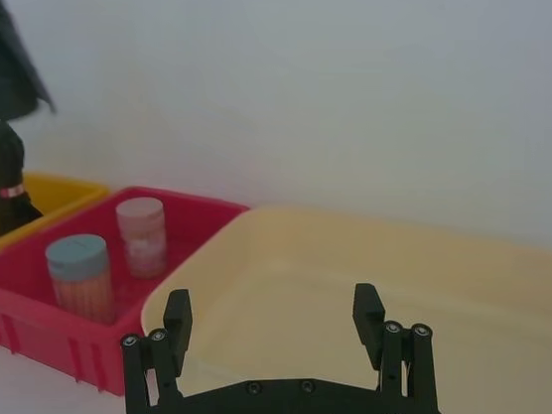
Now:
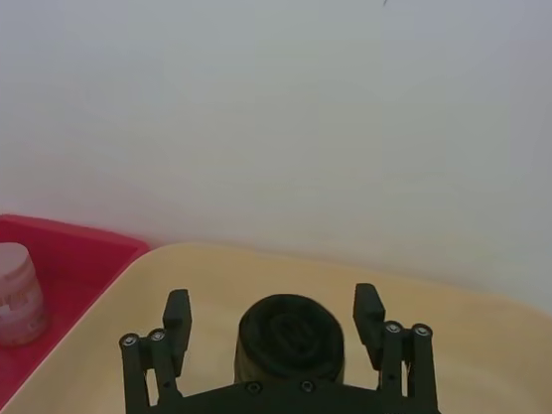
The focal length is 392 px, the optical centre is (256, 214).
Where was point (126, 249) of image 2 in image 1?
[229, 210]
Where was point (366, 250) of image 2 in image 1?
[430, 218]
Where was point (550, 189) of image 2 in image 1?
out of view
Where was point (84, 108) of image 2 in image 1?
[211, 99]
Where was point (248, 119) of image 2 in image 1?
[337, 106]
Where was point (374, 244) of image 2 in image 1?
[437, 212]
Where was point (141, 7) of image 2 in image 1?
[265, 23]
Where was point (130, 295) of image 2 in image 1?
[237, 240]
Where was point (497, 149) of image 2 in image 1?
[542, 127]
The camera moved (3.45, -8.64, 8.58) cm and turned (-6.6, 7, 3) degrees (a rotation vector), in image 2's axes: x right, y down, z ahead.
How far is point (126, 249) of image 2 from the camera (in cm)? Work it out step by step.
In image 1: (229, 210)
Lens distortion: small
Without the rotation = (229, 210) rotated by (6.6, -7, -3) degrees = (178, 167)
Shift in y = 167 - 249 = -82 px
Pixels from centre = 167 - 214 = -47 px
Depth = (focal length * move down - pixels from centre * move ahead) / shift = (392 * (-8.64) - (-47) * 8.58) / (-82) = (-3386.88 - (-403.26)) / (-82) = -2983.62 / (-82) = 36.4 cm
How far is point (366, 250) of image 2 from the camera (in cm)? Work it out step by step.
In image 1: (430, 218)
Lens distortion: small
Without the rotation = (430, 218) rotated by (6.6, -7, -3) degrees = (375, 166)
Shift in y = 166 - 250 = -84 px
Pixels from centre = 166 - 214 = -48 px
Depth = (focal length * move down - pixels from centre * move ahead) / shift = (392 * (-8.64) - (-48) * 8.58) / (-84) = (-3386.88 - (-411.84)) / (-84) = -2975.04 / (-84) = 35.4 cm
